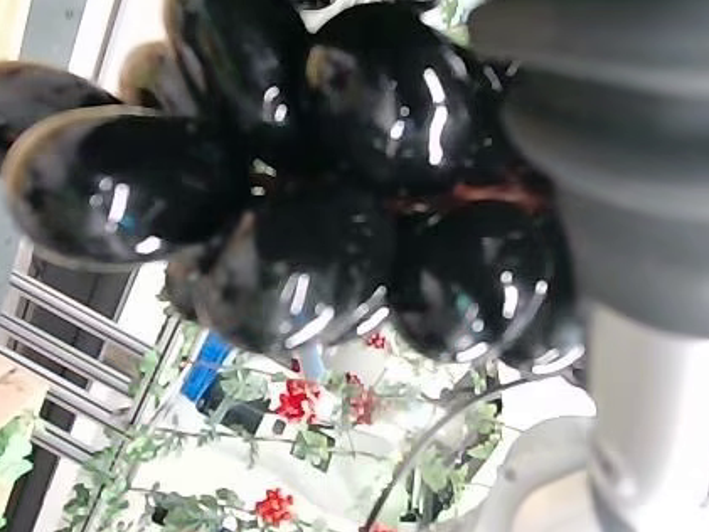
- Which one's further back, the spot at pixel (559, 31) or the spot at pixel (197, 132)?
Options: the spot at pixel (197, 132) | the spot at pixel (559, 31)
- the spot at pixel (197, 132)
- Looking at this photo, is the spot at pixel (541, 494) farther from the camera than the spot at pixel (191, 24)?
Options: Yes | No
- Yes
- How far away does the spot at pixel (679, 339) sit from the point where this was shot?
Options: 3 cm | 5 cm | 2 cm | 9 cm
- 9 cm
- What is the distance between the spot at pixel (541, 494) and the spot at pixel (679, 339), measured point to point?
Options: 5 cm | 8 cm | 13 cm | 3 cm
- 13 cm
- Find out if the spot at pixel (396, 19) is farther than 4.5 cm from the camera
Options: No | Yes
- Yes
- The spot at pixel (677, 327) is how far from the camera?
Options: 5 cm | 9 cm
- 9 cm
